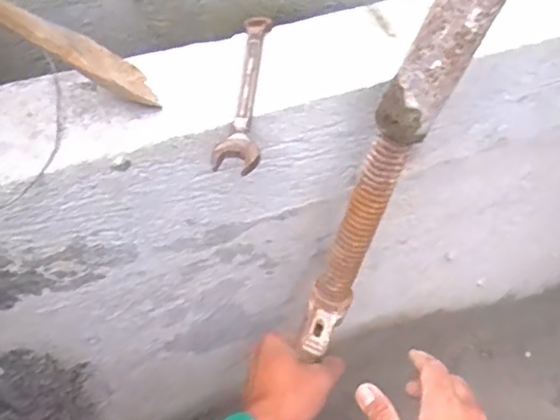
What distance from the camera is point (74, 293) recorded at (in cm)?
54.3

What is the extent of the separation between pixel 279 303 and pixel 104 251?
233 millimetres

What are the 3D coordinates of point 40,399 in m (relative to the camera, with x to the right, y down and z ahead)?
(-0.244, 0.191, 0.645)

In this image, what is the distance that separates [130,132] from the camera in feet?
1.512

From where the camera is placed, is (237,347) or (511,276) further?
(511,276)

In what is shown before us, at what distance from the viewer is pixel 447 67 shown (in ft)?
1.356

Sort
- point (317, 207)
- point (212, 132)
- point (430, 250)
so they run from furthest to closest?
point (430, 250)
point (317, 207)
point (212, 132)

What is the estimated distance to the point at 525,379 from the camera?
0.961 metres

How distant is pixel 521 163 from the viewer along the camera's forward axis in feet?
2.222

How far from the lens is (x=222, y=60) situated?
519 mm

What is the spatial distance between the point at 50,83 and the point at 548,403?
2.714ft

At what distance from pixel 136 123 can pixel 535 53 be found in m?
0.356

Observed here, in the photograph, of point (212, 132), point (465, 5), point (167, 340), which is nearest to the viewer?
point (465, 5)

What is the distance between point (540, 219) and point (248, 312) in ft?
1.305

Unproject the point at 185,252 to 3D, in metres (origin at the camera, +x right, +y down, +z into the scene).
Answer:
(-0.085, 0.037, 0.562)

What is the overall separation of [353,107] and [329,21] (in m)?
0.099

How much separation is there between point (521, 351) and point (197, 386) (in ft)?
1.733

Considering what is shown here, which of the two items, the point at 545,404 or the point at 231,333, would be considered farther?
the point at 545,404

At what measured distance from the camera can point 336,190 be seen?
1.909ft

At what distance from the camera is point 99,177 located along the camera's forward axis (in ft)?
1.500

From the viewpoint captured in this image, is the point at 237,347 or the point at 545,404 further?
the point at 545,404

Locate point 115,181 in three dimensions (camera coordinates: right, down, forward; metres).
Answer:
(-0.125, -0.023, 0.466)

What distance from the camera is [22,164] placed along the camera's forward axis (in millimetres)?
437
